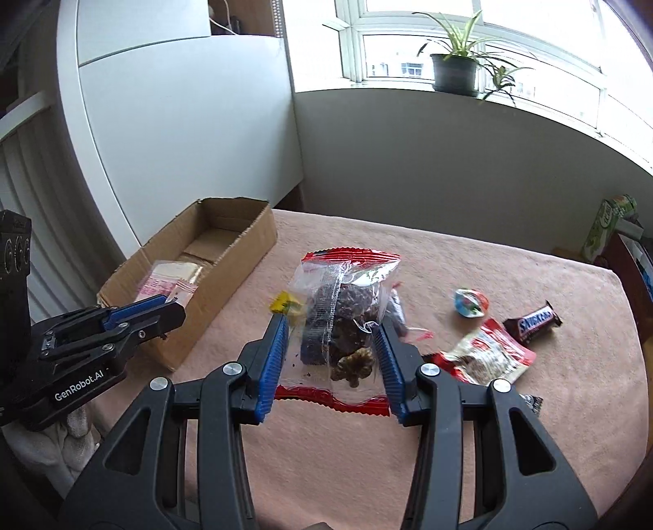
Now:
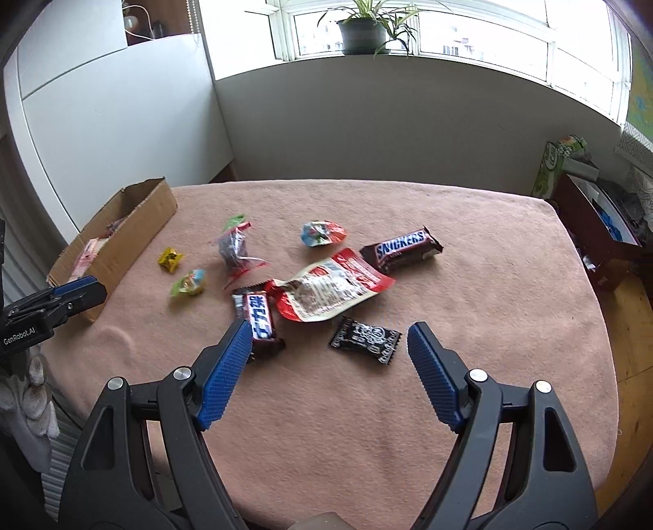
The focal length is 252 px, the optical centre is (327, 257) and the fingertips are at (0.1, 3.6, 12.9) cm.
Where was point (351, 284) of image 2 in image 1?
[506, 357]
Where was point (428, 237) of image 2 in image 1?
[553, 314]
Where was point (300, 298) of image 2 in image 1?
[474, 373]
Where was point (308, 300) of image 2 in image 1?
[481, 375]
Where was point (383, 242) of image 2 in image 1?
[523, 317]
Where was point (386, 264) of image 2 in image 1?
[527, 338]
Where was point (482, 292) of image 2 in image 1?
[582, 360]
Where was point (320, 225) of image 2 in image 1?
[471, 294]
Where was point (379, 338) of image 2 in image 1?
[530, 404]
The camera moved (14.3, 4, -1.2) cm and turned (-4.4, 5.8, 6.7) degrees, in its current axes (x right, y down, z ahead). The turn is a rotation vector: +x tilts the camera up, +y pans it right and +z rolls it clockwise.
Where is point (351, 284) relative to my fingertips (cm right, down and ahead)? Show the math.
In image 1: (506, 357)
Lens distortion: too large to triangulate
Estimated depth: about 22.2 cm
Right of the camera = (x - centre x) * depth / focal length = (351 - 327) * 22.2 / 252 = 2.1 cm
Down from the camera = (y - centre y) * depth / focal length = (284 - 257) * 22.2 / 252 = 2.4 cm
Offset = (right, down, depth) - fingertips = (2.1, 2.4, 22.2) - (0.1, 3.6, 12.9) = (2.0, -1.2, 9.3) cm
Between the fingers? no
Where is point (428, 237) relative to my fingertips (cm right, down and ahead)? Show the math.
In image 1: (553, 314)
Lens distortion: too large to triangulate
Estimated depth: about 23.7 cm
Right of the camera: about 10.1 cm
Down from the camera: about -1.9 cm
Offset = (right, down, depth) - fingertips = (10.1, -1.9, 23.7) - (0.1, 3.6, 12.9) = (10.0, -5.5, 10.8) cm
Between the fingers? no
